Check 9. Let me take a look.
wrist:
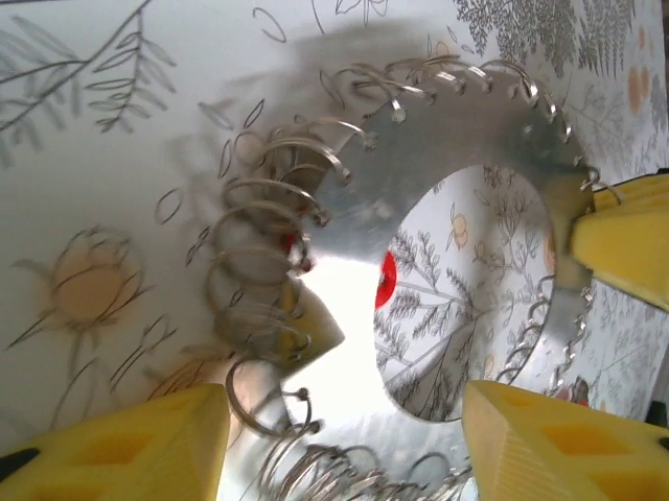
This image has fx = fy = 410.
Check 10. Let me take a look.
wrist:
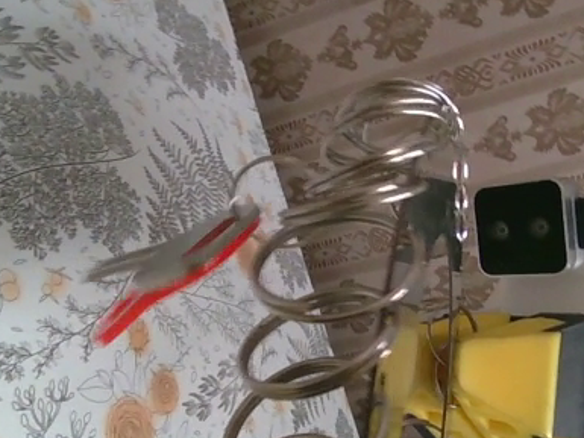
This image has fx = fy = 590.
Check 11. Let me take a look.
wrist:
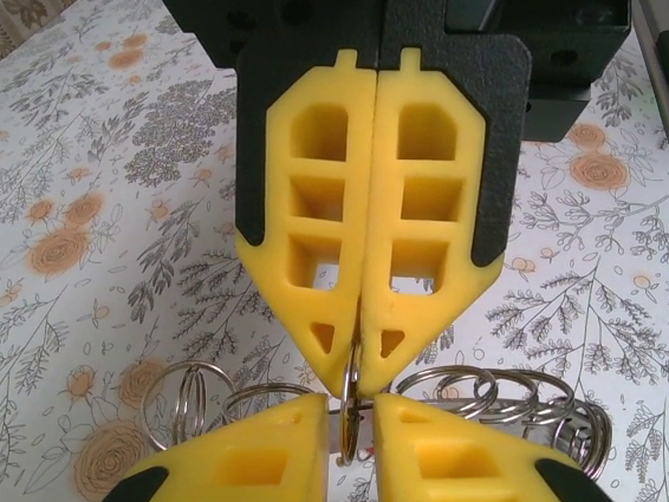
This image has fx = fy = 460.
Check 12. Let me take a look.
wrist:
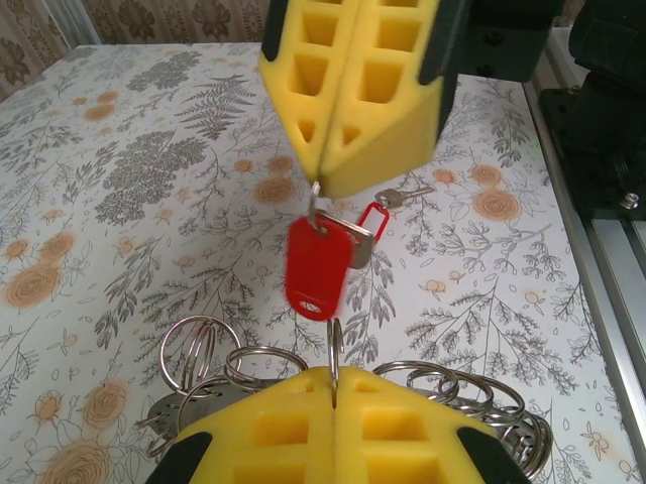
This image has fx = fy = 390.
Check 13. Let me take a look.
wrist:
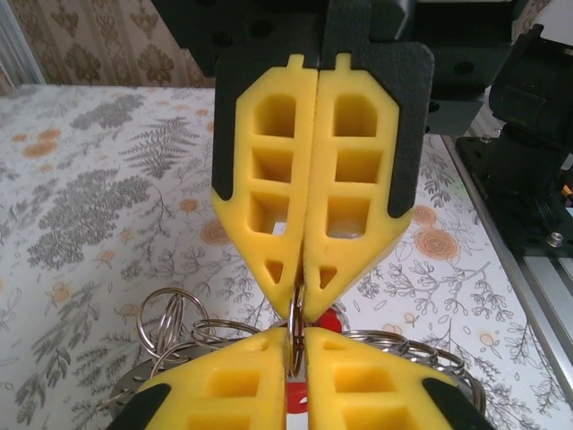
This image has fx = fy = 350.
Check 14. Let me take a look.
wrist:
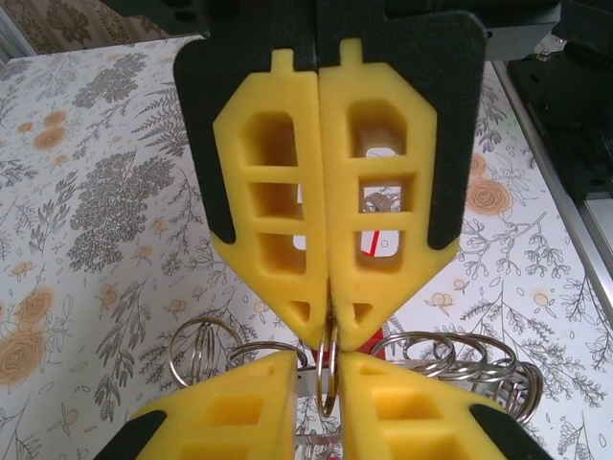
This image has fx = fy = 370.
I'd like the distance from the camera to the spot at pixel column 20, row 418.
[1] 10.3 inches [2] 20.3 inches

[1]

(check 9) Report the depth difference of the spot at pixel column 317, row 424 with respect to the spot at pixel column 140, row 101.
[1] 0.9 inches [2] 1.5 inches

[1]

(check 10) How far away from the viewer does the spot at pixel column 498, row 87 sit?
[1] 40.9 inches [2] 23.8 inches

[2]

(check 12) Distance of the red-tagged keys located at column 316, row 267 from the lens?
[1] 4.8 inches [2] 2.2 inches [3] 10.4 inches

[1]

